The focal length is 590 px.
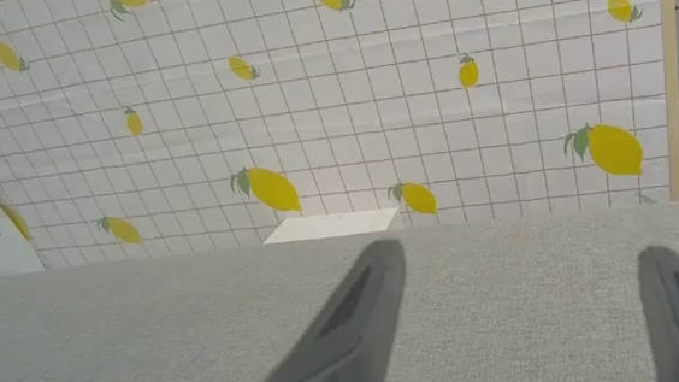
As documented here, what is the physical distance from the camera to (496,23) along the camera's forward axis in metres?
0.767

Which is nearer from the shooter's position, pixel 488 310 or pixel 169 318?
pixel 488 310

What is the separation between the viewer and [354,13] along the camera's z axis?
0.838 m

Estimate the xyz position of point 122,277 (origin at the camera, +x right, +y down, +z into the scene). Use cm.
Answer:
(-16.2, 6.8, 51.5)

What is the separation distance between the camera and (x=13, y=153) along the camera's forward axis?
1.177 meters

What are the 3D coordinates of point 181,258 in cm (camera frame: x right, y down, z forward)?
(-12.0, 5.4, 51.8)

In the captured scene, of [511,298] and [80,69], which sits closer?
[511,298]

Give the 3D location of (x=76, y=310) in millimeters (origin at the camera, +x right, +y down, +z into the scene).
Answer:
(-182, 86, 483)

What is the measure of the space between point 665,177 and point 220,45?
0.670 meters

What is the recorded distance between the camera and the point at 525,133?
81.6cm

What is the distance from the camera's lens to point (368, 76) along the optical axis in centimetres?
87.1

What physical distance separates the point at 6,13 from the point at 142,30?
22.5 centimetres

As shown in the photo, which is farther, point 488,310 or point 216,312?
point 216,312

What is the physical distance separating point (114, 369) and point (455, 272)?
205 mm

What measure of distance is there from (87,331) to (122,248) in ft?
2.551

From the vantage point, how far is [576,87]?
760 mm

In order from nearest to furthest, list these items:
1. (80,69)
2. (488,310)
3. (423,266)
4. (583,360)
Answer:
(583,360)
(488,310)
(423,266)
(80,69)

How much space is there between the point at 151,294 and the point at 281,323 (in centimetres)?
13.8

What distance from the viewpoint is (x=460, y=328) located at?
310mm

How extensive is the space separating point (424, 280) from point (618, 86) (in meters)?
0.526

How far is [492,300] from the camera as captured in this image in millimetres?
324

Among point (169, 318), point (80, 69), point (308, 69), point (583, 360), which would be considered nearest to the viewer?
point (583, 360)

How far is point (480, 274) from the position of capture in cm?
35.2
